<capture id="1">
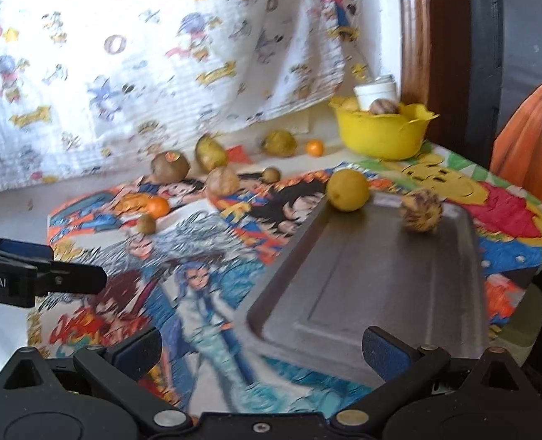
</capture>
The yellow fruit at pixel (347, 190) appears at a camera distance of 38.2 centimeters.
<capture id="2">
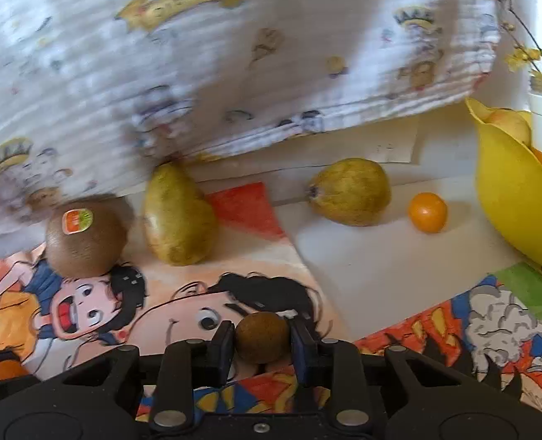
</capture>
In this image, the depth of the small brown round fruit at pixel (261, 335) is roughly 12.7 centimeters.
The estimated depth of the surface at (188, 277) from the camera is 20.6 centimeters.
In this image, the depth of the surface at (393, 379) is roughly 7.2 centimeters.
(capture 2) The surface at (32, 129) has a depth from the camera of 14.2 centimeters.
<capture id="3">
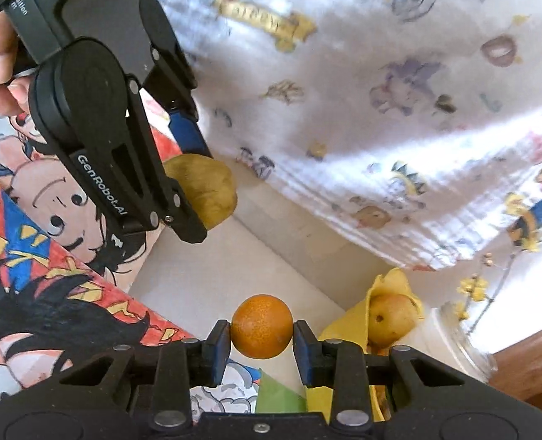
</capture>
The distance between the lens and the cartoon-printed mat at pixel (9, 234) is 15.1 centimeters.
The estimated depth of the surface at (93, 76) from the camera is 9.2 centimeters.
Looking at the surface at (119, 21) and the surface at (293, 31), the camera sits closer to the surface at (119, 21).
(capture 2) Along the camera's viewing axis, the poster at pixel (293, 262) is 21.7 centimeters out.
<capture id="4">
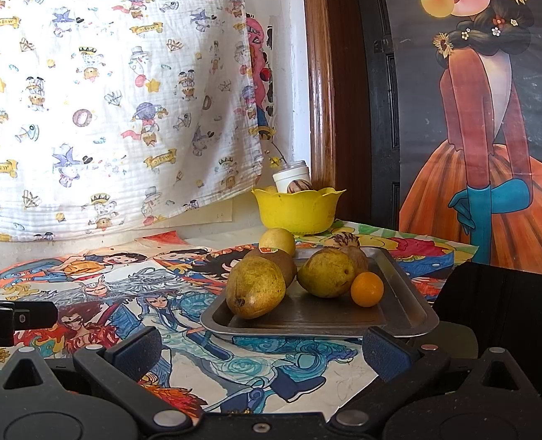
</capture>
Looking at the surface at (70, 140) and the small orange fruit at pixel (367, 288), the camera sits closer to the small orange fruit at pixel (367, 288).
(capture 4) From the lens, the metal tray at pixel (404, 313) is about 26.9 centimeters away.
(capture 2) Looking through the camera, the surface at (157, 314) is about 17.9 centimeters away.
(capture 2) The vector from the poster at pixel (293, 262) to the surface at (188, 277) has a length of 7.4 centimeters.
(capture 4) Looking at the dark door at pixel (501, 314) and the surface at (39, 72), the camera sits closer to the surface at (39, 72).
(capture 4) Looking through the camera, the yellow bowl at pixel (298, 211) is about 65.2 centimeters away.
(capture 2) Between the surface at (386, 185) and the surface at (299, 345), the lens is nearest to the surface at (299, 345).
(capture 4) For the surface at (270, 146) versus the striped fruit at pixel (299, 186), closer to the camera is the striped fruit at pixel (299, 186).
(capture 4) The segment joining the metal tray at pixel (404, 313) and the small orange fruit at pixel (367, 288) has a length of 4.5 centimeters.
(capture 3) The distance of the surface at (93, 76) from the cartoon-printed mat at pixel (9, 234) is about 13.6 centimeters.
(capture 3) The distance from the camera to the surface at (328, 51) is 18.4 centimeters.
